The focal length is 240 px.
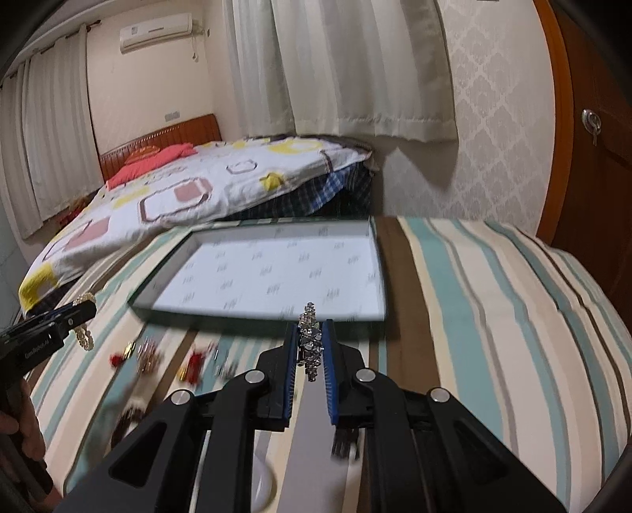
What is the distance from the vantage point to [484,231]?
39.6 cm

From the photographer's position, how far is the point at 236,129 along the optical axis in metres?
2.030

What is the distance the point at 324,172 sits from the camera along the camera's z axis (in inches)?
33.68

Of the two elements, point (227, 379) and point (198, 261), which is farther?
point (198, 261)

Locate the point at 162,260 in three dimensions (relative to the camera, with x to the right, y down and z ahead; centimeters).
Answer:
(-24.2, -1.7, 35.2)

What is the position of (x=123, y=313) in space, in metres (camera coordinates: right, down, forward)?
(-0.301, 0.070, 0.306)

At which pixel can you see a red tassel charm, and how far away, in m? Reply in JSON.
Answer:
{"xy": [118, 359], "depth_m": 0.225}

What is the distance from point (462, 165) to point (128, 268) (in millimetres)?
1004

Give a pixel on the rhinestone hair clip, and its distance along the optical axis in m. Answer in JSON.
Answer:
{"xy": [310, 339], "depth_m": 0.115}

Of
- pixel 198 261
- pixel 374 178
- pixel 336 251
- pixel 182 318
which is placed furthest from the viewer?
pixel 374 178

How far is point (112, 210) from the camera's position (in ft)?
2.252

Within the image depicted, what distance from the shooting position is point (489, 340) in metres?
0.198

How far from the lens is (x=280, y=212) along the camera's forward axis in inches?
34.29

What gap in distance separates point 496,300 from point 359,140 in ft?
3.099

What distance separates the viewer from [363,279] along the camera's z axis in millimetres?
309

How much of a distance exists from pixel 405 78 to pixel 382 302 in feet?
2.444

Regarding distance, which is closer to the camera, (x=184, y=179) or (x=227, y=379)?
(x=227, y=379)

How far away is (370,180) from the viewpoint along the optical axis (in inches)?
39.91

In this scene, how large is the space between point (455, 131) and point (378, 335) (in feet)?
2.490
